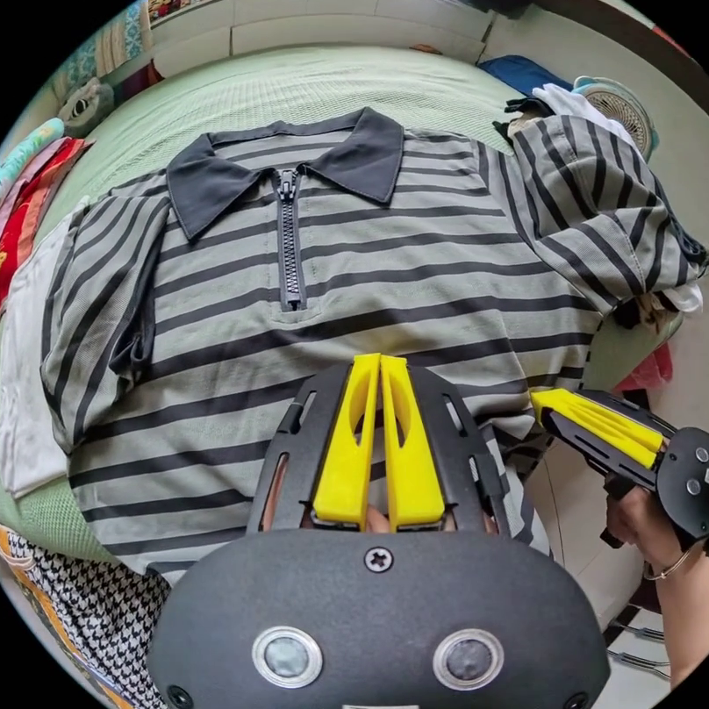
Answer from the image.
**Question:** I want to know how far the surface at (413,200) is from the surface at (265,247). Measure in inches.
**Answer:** 5.9

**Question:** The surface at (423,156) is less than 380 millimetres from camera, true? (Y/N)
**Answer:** Y.

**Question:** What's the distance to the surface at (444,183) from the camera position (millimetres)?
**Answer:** 230

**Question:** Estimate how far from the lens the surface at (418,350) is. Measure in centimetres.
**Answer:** 17.7

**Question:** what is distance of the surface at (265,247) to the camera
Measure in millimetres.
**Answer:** 198

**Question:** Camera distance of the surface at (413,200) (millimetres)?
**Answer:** 219

